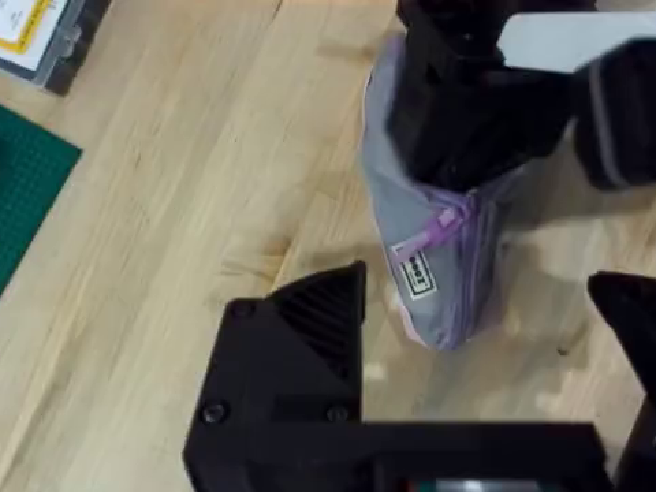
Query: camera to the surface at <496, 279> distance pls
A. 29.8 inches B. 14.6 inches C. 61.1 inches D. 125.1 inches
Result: B.
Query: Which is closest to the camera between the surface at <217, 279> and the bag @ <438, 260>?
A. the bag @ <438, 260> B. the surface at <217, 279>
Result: A.
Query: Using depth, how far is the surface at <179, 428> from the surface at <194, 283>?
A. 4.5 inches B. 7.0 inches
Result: A.
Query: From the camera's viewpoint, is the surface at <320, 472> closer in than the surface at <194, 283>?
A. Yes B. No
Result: A.
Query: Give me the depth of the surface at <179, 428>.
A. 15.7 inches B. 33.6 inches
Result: A.
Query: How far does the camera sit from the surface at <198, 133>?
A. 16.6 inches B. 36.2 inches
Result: A.
